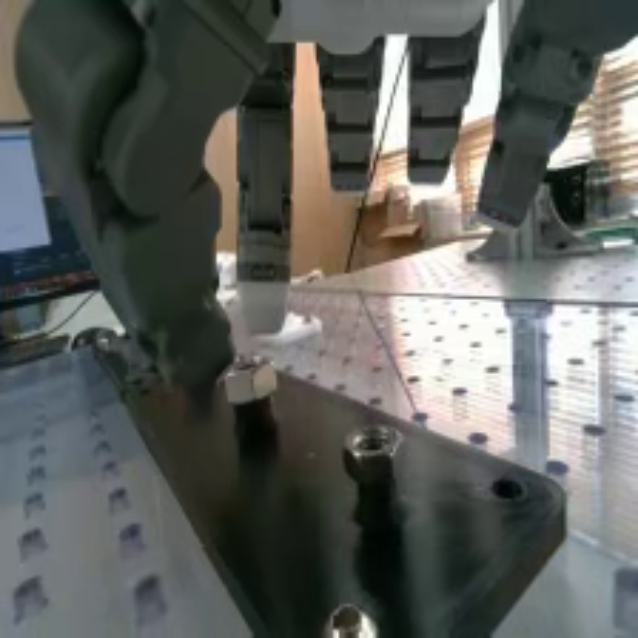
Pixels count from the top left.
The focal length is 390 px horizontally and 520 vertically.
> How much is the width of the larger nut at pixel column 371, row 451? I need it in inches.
0.4 in
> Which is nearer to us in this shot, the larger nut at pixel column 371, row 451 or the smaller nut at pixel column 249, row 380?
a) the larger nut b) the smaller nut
a
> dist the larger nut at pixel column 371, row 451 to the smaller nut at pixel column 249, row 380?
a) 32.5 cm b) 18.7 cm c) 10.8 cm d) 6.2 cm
d
